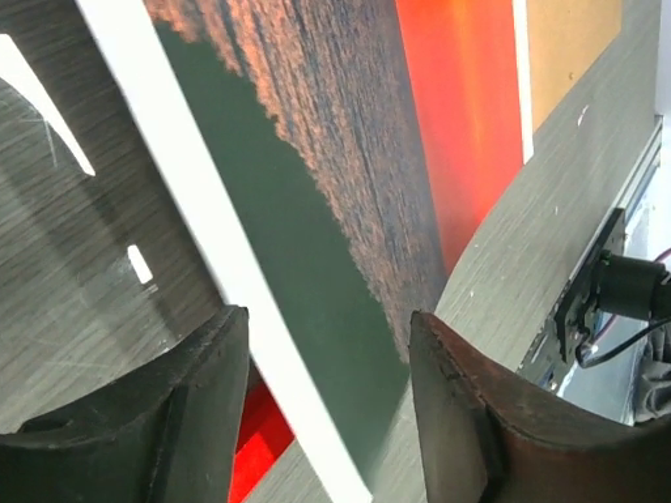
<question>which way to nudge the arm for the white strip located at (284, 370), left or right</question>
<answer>Left</answer>
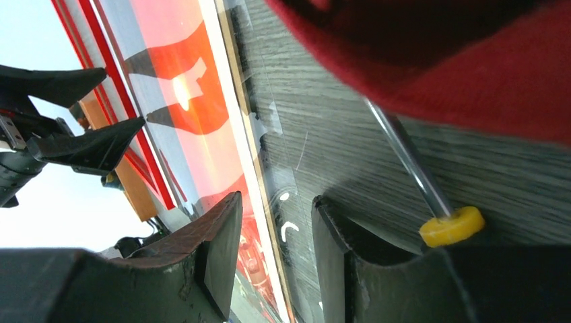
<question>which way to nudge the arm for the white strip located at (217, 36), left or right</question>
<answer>Left</answer>
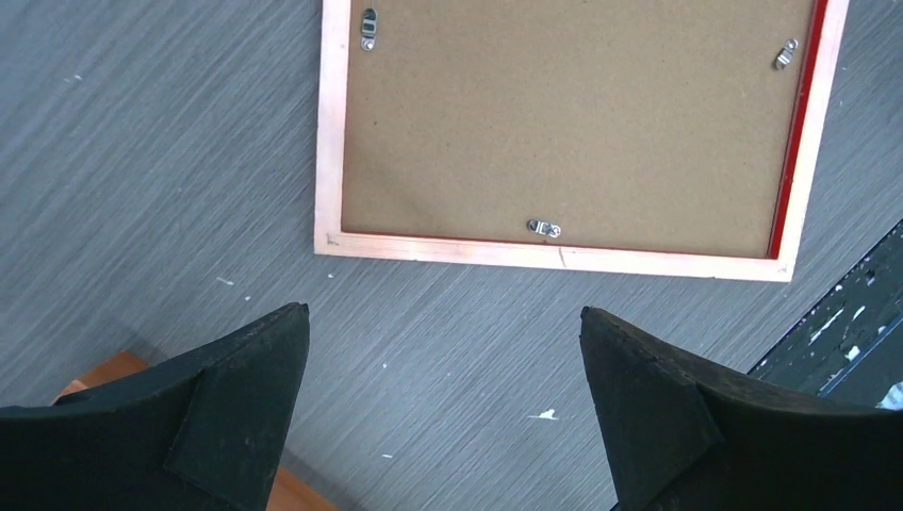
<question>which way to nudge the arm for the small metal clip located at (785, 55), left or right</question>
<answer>Right</answer>
